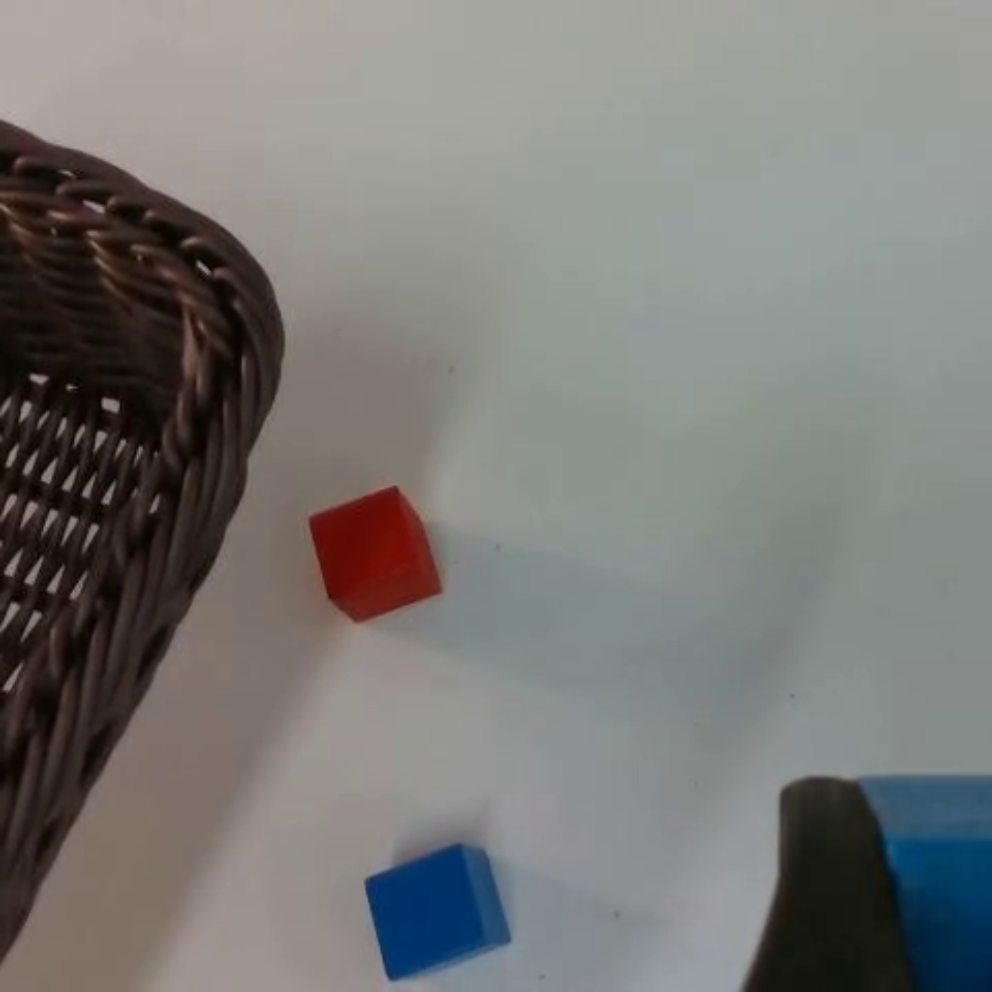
### Ignore everything else; how wide is the small red block at <375, 552> (cm)? Don't use digits.
three centimetres

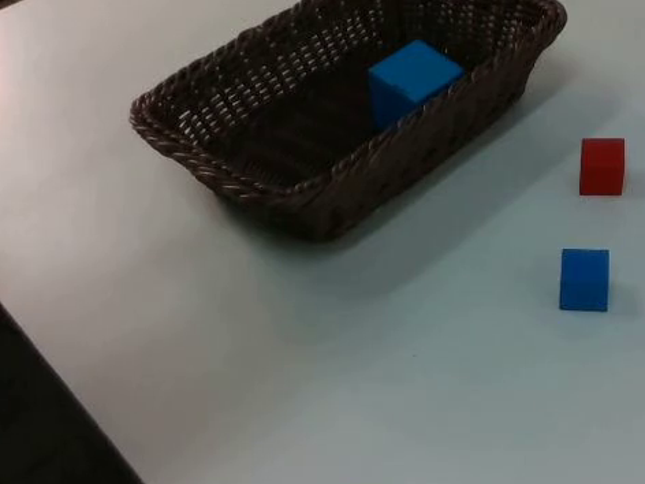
### Ignore everything else; how wide is the small blue block at <585, 267> (cm)? Don't use digits.
three centimetres

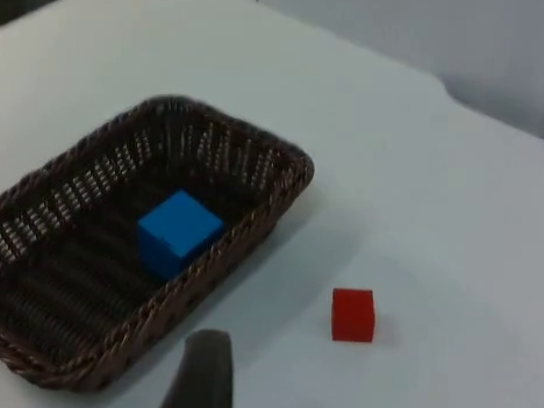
### Ignore everything else; how wide is the big blue block at <176, 231> (cm)? Don't use digits.
seven centimetres

